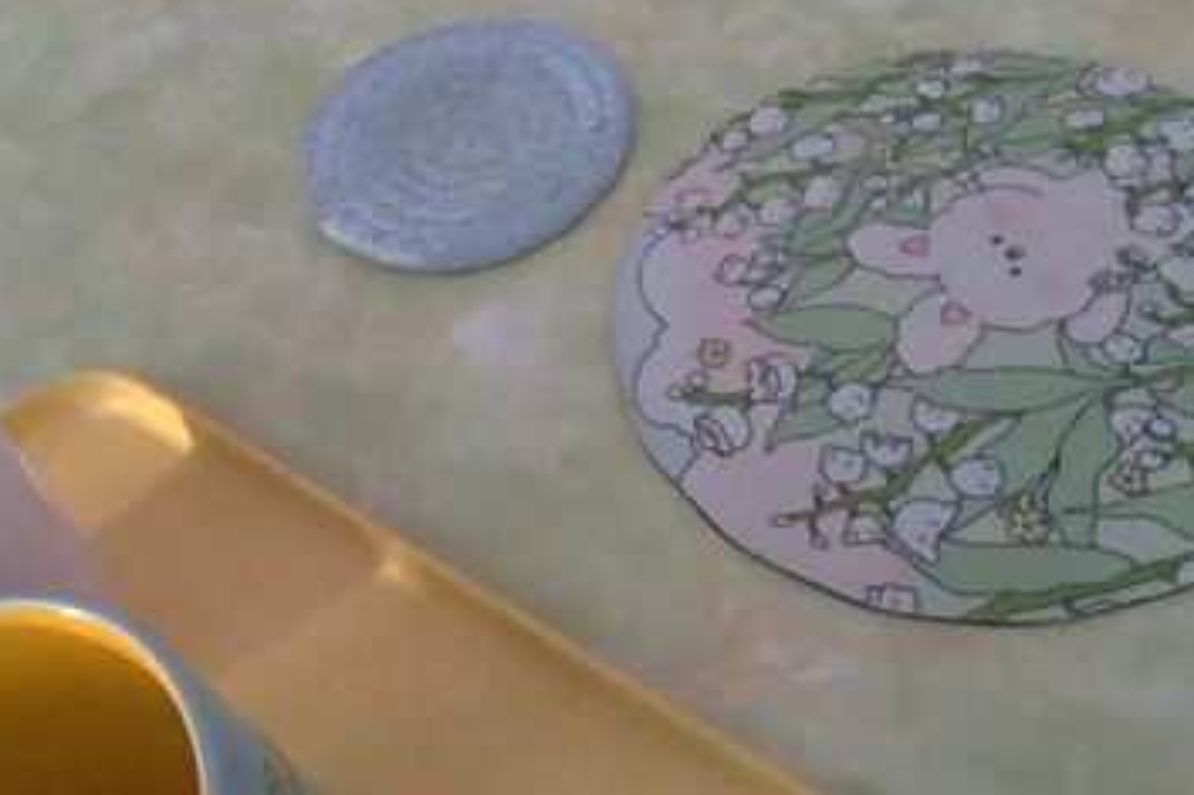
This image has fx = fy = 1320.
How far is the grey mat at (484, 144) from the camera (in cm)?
41.4
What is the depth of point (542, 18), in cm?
44.5
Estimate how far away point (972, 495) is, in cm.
30.4
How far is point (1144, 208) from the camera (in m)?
0.338
